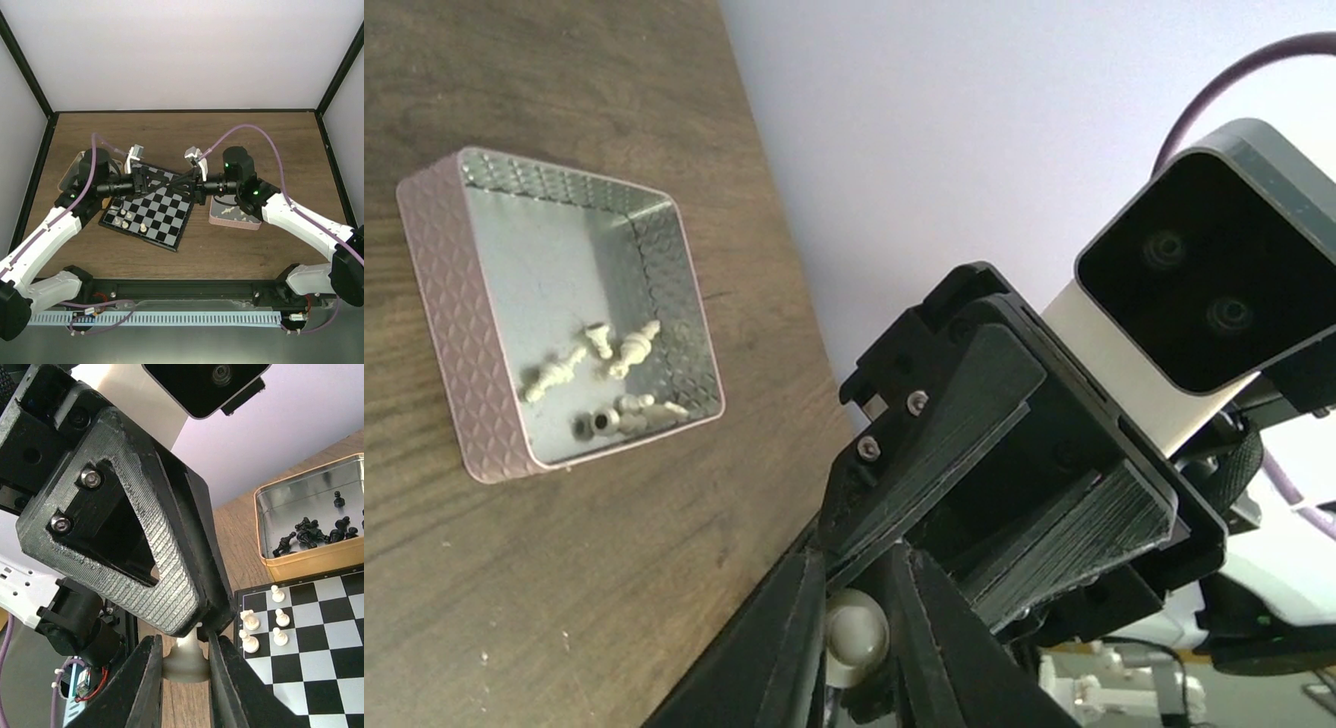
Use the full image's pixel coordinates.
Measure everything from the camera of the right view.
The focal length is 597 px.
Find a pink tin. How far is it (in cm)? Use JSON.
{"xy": [440, 288], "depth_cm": 30.2}
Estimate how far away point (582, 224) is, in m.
0.42
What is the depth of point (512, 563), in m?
0.32
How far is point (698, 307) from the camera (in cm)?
44.8
